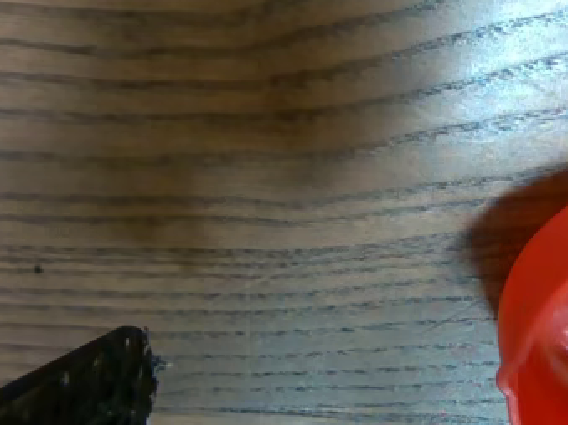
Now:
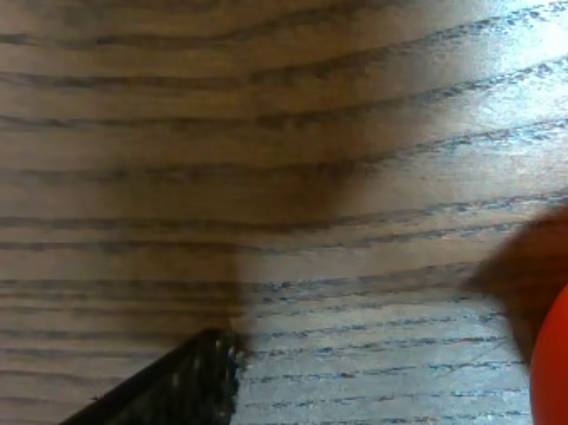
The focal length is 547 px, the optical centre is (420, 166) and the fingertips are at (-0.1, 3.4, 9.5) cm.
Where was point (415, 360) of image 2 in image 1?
[405, 316]
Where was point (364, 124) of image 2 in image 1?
[361, 118]
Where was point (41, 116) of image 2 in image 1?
[101, 112]
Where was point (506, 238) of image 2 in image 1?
[479, 212]
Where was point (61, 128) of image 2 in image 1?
[117, 121]
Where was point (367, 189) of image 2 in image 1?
[364, 172]
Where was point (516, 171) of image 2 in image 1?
[486, 156]
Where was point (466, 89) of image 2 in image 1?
[444, 89]
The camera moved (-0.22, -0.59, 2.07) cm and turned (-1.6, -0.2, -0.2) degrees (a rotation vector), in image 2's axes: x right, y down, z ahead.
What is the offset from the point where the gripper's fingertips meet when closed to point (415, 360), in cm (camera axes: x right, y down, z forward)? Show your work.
Match in image 1: (405, 316)
Lens distortion: small
Without the rotation = (405, 316) rotated by (1.6, 0.2, 0.2) degrees = (407, 300)
Disparity in y = 300 - 360 = -60 px
Pixels from centre = 300 - 166 = 134 px
Depth = (focal length · move down - pixels from centre · move ahead) / disparity = (547 · (-0.59) - 134 · 2.07) / (-60) = (-322.73 - 277.38) / (-60) = -600.11 / (-60) = 10.0 cm
Right of the camera = (x - centre x) · depth / focal length = (415 - 420) · 10.0 / 547 = -0.1 cm
Down from the camera = (y - centre y) · depth / focal length = (360 - 166) · 10.0 / 547 = 3.5 cm
From the fingertips = (right, down, depth) - fingertips = (-0.1, 3.5, 10.0) - (-0.1, 3.4, 9.5) = (0.0, 0.1, 0.5) cm
Is that point where the fingertips would close? yes
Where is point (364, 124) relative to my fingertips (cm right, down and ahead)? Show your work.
Match in image 1: (361, 118)
Lens distortion: small
Without the rotation = (361, 118) rotated by (1.6, 0.2, 0.2) degrees = (363, 102)
Disparity in y = 102 - 124 = -22 px
Pixels from centre = 102 - 166 = -64 px
Depth = (focal length · move down - pixels from centre · move ahead) / disparity = (547 · (-0.59) - (-64) · 2.07) / (-22) = (-322.73 - (-132.48)) / (-22) = -190.25 / (-22) = 8.6 cm
Right of the camera = (x - centre x) · depth / focal length = (364 - 420) · 8.6 / 547 = -0.9 cm
Down from the camera = (y - centre y) · depth / focal length = (124 - 166) · 8.6 / 547 = -0.7 cm
From the fingertips = (right, down, depth) - fingertips = (-0.9, -0.7, 8.6) - (-0.1, 3.4, 9.5) = (-0.8, -4.1, -0.9) cm
Is that point where the fingertips would close? no
